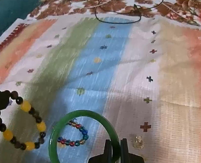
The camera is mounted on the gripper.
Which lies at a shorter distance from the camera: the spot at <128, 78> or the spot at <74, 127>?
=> the spot at <74, 127>
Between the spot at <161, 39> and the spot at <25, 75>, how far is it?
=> 41.2 centimeters
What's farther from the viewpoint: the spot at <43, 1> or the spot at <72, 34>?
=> the spot at <43, 1>
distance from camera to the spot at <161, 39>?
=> 43.1 centimeters
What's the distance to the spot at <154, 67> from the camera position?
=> 34.0 centimeters
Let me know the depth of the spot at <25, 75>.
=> 39.5 centimeters
